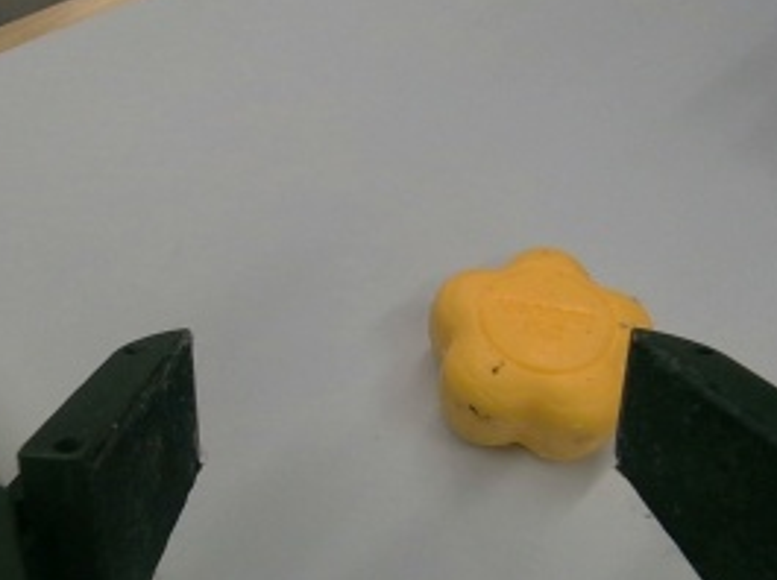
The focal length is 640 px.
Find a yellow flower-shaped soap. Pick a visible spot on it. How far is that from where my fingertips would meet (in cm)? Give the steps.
Where the fingertips would meet: at (394, 376), depth ≈ 11.4 cm
Yellow flower-shaped soap: at (532, 326), depth ≈ 17.9 cm
Forward = object depth − fingertip depth = 17.9 − 11.4 = 6.5 cm
Right of the fingertips ≈ 4.4 cm
Down from the fingertips ≈ -1.0 cm
Distance = √(forward² + right² + down²) = √(6.5² + 4.4² + (-1.0)²) = 7.9 cm
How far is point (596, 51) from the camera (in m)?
0.319
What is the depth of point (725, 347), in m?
0.212
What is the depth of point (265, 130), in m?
0.293
